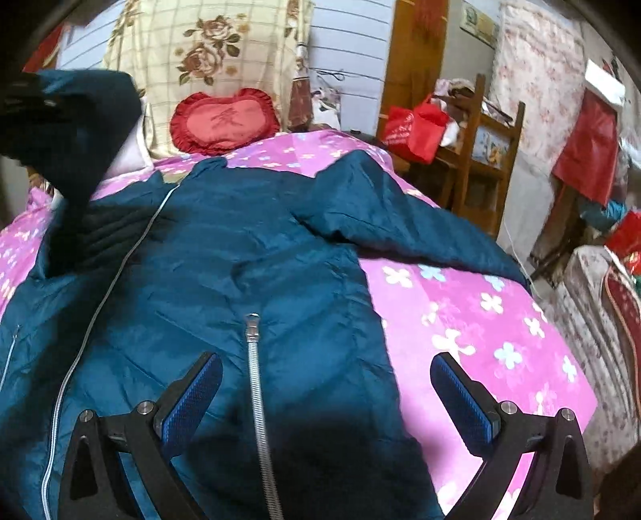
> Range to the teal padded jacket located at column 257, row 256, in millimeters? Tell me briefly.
Close to 261 millimetres.
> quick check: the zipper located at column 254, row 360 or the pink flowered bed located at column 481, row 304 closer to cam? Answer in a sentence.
The zipper is the nearer one.
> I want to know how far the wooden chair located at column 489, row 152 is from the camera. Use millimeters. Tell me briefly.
Close to 814 millimetres.
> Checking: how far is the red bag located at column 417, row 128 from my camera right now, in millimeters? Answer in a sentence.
The red bag located at column 417, row 128 sits about 855 millimetres away.
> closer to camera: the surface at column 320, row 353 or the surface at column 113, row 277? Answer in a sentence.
I'd say the surface at column 320, row 353.
